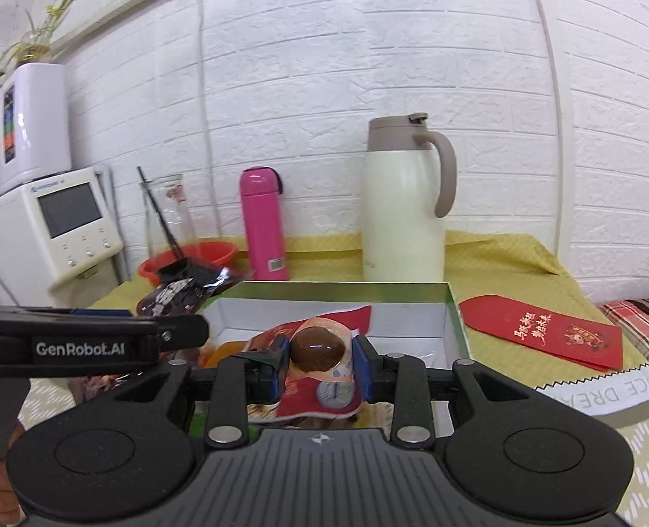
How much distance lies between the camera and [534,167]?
0.475 metres

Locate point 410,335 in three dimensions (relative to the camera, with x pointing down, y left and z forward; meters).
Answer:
(0.082, -0.097, 0.348)

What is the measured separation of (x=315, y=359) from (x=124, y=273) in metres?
0.772

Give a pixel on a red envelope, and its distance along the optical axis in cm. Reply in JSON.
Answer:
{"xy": [544, 332], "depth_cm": 31.2}

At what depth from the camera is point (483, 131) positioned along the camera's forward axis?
476mm

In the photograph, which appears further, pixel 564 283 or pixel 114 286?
pixel 114 286

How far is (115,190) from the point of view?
647 mm

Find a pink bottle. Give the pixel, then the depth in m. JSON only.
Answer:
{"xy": [262, 226], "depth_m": 0.517}

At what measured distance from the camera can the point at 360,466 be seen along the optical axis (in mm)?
47

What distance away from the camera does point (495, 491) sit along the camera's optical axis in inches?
1.45

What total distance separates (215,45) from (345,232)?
0.461 m

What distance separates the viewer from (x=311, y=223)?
1.945 feet

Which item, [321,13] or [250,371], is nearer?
[250,371]

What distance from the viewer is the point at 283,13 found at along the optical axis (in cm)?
46.0

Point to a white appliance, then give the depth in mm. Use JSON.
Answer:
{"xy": [54, 233], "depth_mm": 481}

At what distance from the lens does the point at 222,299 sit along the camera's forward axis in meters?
0.393

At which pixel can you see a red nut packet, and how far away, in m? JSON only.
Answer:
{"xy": [321, 396], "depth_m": 0.195}

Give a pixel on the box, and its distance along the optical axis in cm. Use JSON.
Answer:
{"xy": [458, 323], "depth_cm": 25.3}

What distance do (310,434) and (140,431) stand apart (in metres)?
0.033

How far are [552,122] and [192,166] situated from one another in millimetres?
710

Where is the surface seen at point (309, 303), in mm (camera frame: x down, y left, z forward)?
(46, 17, 364)

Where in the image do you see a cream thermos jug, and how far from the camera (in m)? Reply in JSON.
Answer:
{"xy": [402, 207], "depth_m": 0.431}

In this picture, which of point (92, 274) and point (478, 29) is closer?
point (478, 29)
